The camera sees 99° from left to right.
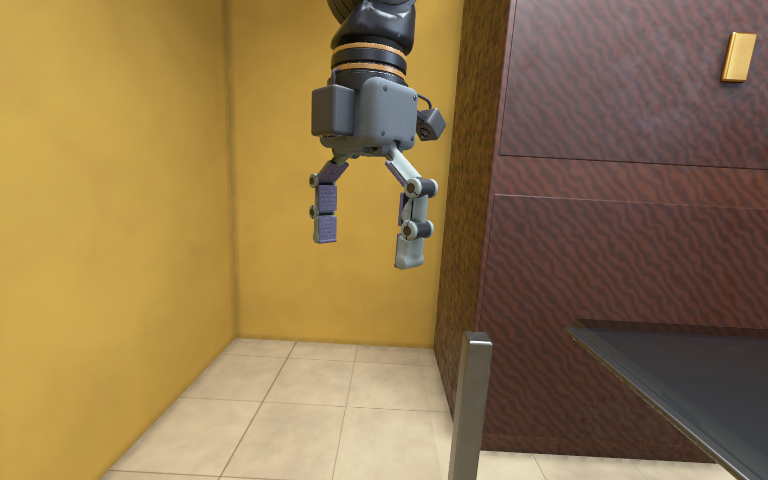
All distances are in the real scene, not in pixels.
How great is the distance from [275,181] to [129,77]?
0.87m

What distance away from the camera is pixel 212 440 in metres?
1.33

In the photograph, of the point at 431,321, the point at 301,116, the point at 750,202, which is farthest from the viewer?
the point at 431,321

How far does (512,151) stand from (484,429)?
1.09 m

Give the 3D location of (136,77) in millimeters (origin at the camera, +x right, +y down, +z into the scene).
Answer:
(-909, -597, 1206)

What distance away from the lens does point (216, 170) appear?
180.3cm

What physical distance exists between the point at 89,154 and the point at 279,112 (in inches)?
40.87

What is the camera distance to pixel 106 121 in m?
1.09

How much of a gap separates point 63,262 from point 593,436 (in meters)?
1.97

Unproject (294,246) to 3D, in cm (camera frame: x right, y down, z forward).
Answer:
(-55.8, 4.1, 204.5)

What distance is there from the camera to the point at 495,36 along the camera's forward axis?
1177mm

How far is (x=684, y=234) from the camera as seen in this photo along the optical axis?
117.7cm

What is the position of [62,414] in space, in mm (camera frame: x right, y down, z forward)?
(-971, 527, 992)

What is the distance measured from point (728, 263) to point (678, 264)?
0.589ft

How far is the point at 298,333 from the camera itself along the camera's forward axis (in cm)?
215.1

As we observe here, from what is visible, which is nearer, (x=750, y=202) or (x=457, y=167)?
(x=750, y=202)

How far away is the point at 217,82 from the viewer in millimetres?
1763

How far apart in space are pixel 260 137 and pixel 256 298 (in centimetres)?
99.9

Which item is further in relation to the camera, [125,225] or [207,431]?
[207,431]

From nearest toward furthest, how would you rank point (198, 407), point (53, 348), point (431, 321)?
point (53, 348), point (198, 407), point (431, 321)

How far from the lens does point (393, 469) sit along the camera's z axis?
1.25 meters

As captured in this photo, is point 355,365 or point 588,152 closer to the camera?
point 588,152

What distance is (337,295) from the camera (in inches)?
82.68
